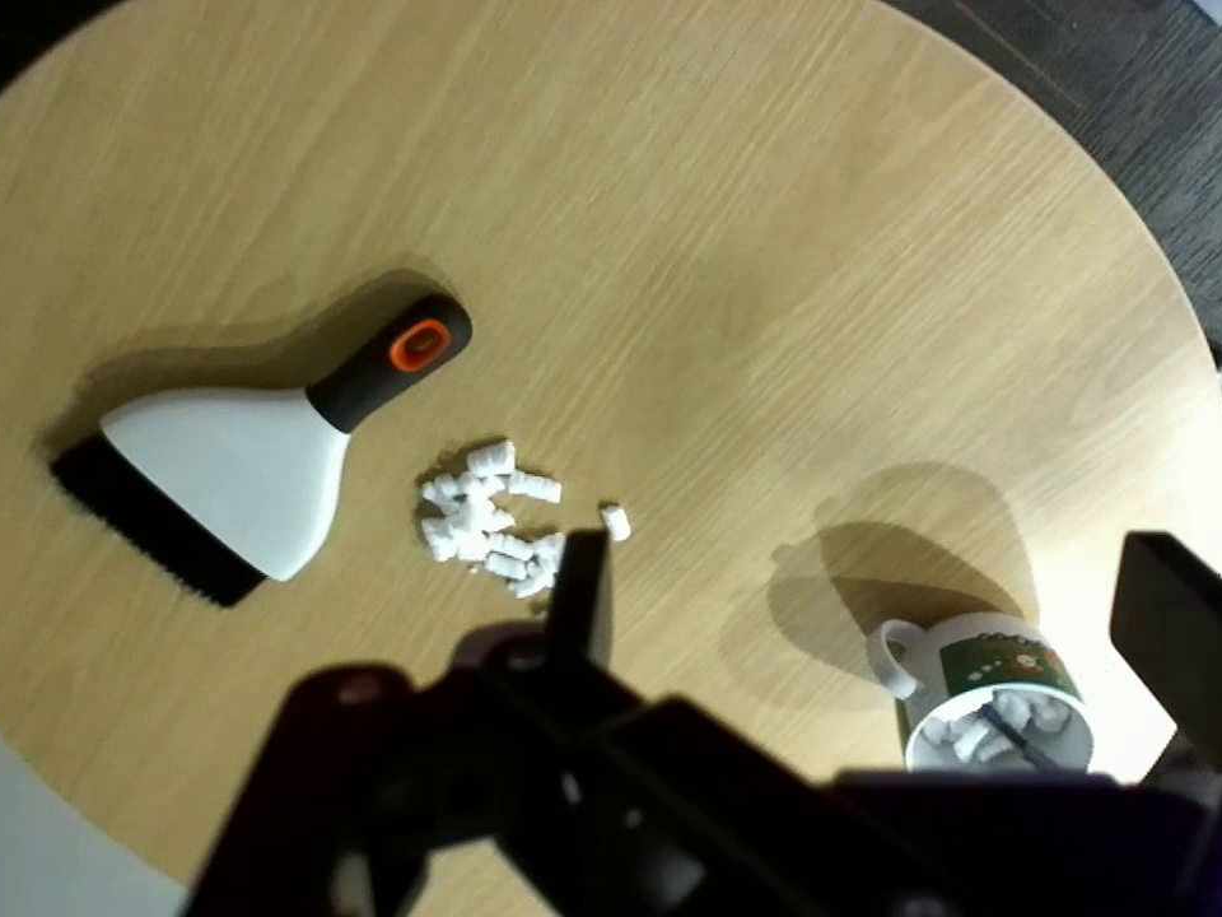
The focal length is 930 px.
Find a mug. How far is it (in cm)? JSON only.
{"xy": [968, 657], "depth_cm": 57.3}
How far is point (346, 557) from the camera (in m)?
0.625
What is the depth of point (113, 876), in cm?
93.7
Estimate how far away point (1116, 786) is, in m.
0.096
